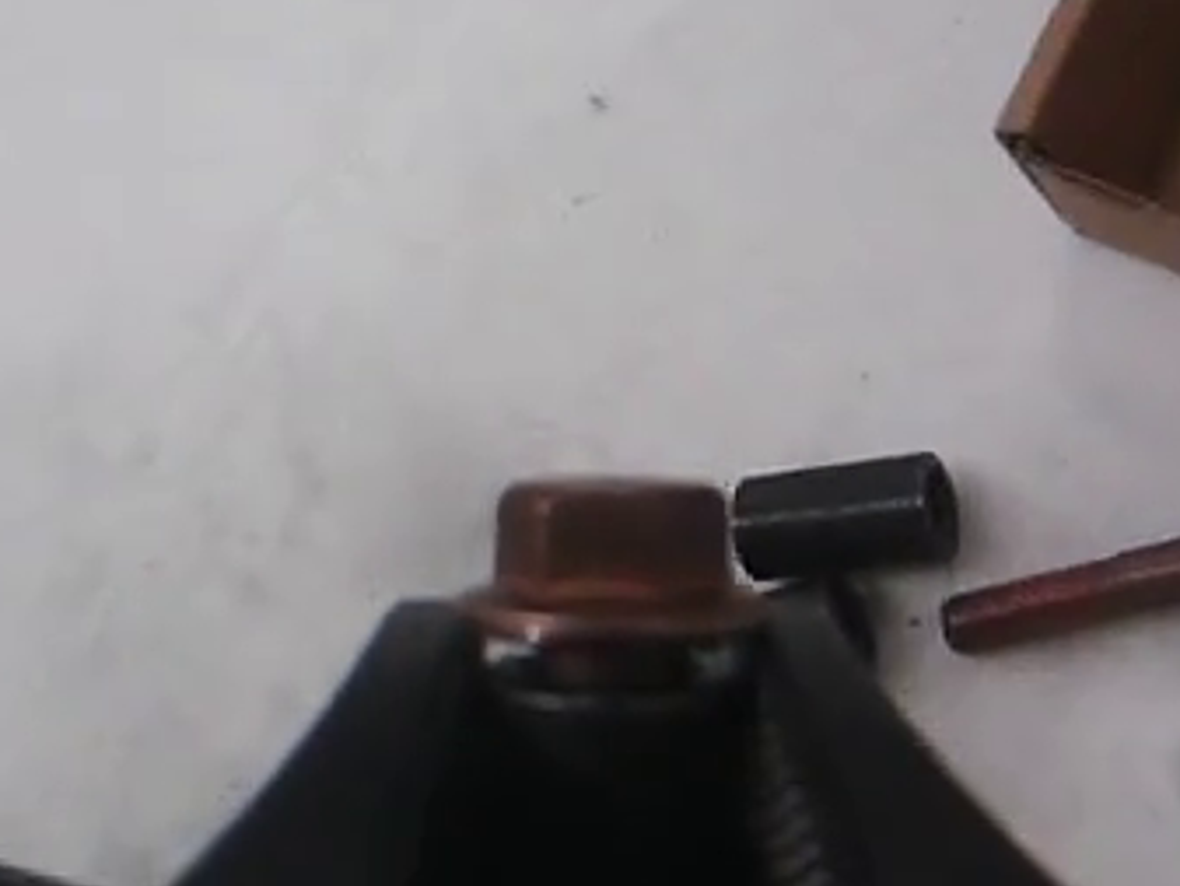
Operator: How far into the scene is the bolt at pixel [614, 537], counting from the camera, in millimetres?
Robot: approximately 106 millimetres
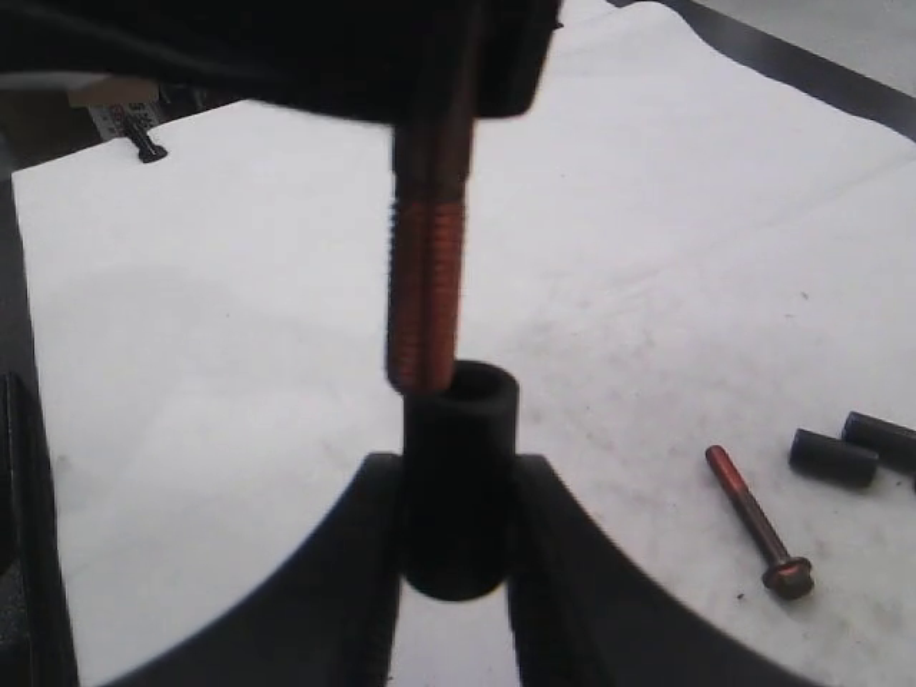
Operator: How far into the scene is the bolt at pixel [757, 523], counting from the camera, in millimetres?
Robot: approximately 307 millimetres
